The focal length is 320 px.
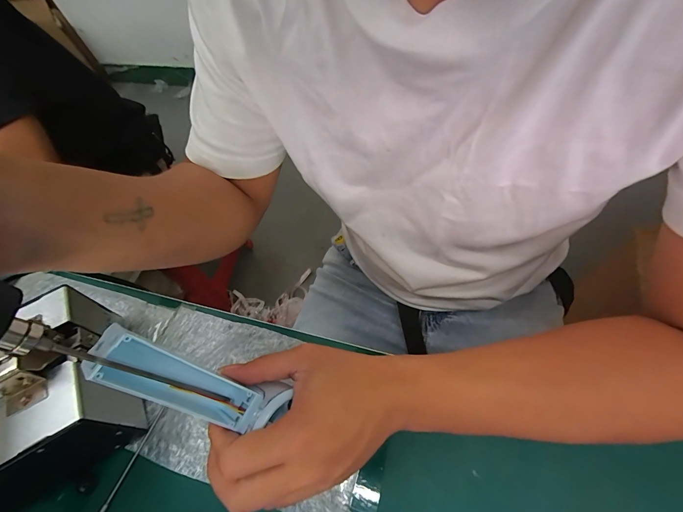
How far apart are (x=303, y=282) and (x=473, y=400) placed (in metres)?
0.968

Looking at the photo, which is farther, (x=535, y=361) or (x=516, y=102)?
(x=535, y=361)

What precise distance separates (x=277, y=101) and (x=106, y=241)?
16.4cm

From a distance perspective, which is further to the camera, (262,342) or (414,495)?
(262,342)

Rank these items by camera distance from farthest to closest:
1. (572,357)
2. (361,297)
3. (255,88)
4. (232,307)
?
(232,307), (361,297), (255,88), (572,357)

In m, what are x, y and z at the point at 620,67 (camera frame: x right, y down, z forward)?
(0.143, -0.097, 0.164)

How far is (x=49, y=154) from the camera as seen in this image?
47.0 cm

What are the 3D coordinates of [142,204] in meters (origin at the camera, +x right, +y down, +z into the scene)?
(-0.121, -0.031, 0.195)

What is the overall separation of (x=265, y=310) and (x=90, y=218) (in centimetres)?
97.6

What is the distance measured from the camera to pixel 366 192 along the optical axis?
1.096 feet

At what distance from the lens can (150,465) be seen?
0.266m

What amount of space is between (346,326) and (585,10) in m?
0.393

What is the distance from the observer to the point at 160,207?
209mm

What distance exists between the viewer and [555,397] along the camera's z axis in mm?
214

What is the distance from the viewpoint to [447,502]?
0.226 m

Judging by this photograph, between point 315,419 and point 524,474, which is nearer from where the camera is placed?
point 315,419

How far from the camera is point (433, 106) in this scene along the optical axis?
21.2cm

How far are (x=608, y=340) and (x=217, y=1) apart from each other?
0.358 meters

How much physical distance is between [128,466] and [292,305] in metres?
0.850

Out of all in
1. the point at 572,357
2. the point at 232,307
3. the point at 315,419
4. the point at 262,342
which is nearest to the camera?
the point at 315,419

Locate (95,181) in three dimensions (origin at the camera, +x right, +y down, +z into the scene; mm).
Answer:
(-132, -40, 172)

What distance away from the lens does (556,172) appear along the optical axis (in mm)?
218

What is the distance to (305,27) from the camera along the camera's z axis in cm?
21.5
